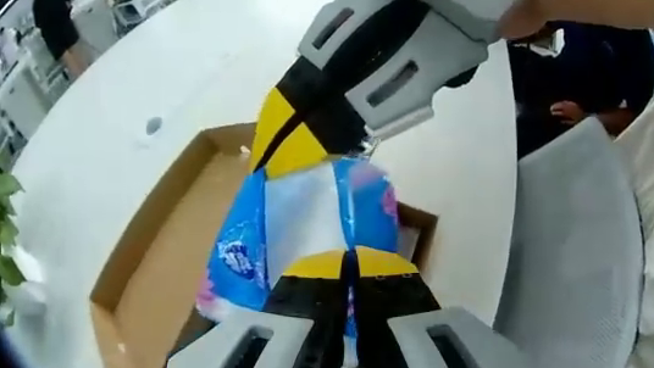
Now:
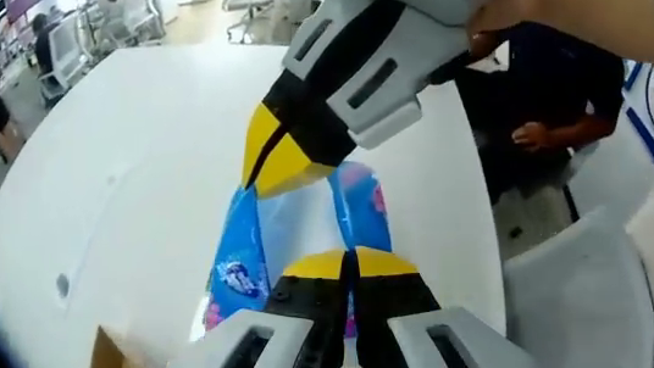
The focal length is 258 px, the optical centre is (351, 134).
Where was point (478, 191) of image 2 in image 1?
[507, 112]
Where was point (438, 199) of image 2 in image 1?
[476, 105]
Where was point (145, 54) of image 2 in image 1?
out of view
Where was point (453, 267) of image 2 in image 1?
[480, 147]
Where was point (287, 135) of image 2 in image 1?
moved
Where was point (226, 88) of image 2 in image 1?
hidden
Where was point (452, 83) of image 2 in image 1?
[502, 45]
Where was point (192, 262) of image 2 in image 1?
hidden
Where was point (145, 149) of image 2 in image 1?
[259, 40]
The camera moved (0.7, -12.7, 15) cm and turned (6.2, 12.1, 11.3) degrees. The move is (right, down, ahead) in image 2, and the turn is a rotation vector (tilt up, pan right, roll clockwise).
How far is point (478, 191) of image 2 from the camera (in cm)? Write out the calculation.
Same point in image 1: (507, 112)
Lens distortion: too large to triangulate
Estimated depth ≈ 34.1 cm
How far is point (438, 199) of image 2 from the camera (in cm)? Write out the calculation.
Same point in image 1: (476, 105)
Lens distortion: too large to triangulate
Estimated depth ≈ 32.9 cm
